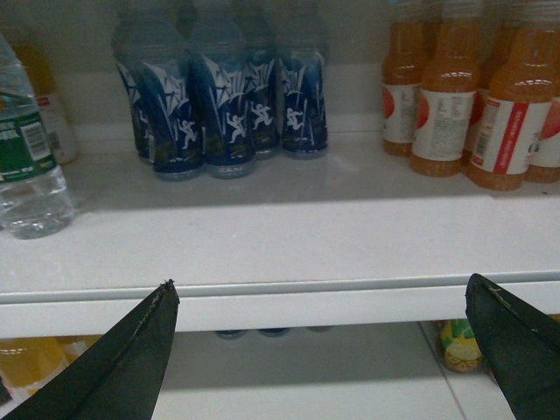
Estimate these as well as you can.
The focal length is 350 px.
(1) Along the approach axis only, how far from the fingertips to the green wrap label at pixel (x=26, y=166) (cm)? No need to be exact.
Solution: 22 centimetres more.
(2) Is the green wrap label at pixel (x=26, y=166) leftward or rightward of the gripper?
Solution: The green wrap label at pixel (x=26, y=166)? left.
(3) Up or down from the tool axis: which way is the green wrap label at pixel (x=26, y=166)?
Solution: Shift down.
